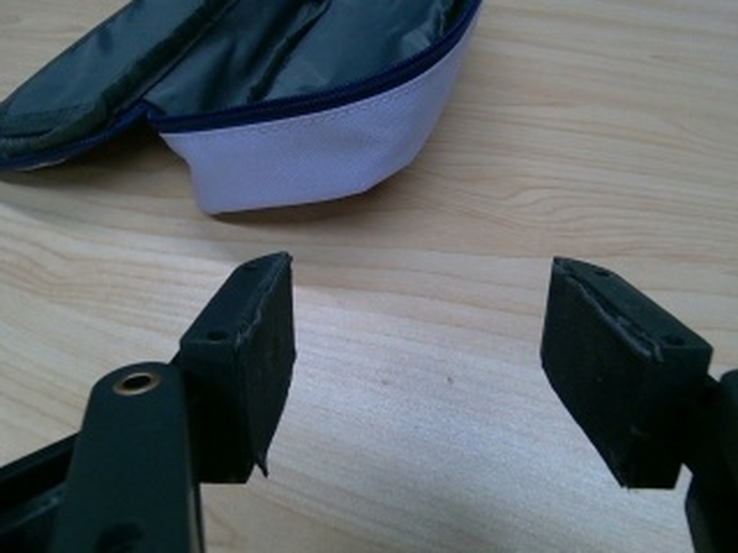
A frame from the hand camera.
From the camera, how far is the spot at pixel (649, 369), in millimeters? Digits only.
71
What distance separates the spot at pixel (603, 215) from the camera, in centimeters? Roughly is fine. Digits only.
20
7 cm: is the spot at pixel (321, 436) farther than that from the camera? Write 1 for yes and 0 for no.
1
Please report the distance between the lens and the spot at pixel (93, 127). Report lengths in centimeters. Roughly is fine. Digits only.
19
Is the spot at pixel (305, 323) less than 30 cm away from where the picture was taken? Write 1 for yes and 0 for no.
1
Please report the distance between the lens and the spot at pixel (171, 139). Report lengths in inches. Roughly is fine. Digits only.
7
